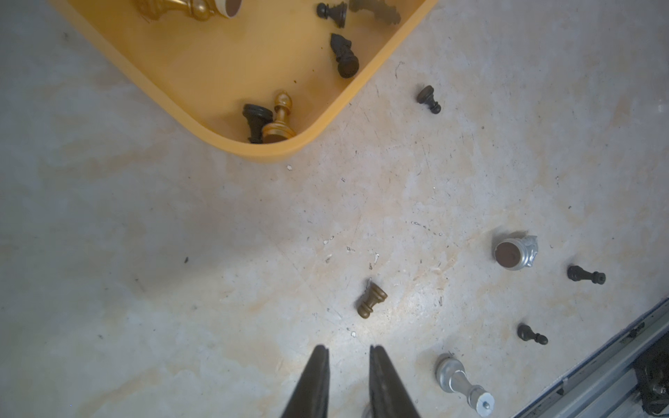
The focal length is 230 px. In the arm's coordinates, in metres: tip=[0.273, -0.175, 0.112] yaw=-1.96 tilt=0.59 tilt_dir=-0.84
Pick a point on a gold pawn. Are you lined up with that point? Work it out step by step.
Gold pawn: at (277, 131)
Spot straight below the gripper: (306, 289)
Error right in the picture ≈ -0.025 m
Error up in the picture ≈ 0.110 m
Picture right, in the arm's axes = (cos(yaw), sin(yaw)) = (cos(-1.96), sin(-1.96)) = (-0.379, -0.925)
Picture up, in the arm's axes = (-sin(yaw), cos(yaw)) = (0.925, -0.379)
Move = error right × picture right + error up × picture up = -0.025 × (-0.379, -0.925) + 0.110 × (0.925, -0.379) = (0.111, -0.019) m
New position = tip + move = (0.273, -0.175) + (0.111, -0.019) = (0.384, -0.194) m
Distance to move = √(0.111² + (-0.019)²) = 0.113 m
Lined up (within 0.02 m)? 0.113 ≥ 0.02, so no
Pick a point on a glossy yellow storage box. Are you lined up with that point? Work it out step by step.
Glossy yellow storage box: at (217, 64)
Spot straight below the gripper: (306, 289)
Error right in the picture ≈ -0.068 m
Error up in the picture ≈ 0.160 m
Picture right, in the arm's axes = (cos(yaw), sin(yaw)) = (cos(-1.96), sin(-1.96)) = (-0.379, -0.925)
Picture up, in the arm's axes = (-sin(yaw), cos(yaw)) = (0.925, -0.379)
Move = error right × picture right + error up × picture up = -0.068 × (-0.379, -0.925) + 0.160 × (0.925, -0.379) = (0.174, 0.002) m
New position = tip + move = (0.273, -0.175) + (0.174, 0.002) = (0.447, -0.173) m
Distance to move = √(0.174² + 0.002²) = 0.174 m
Lined up (within 0.02 m)? 0.174 ≥ 0.02, so no
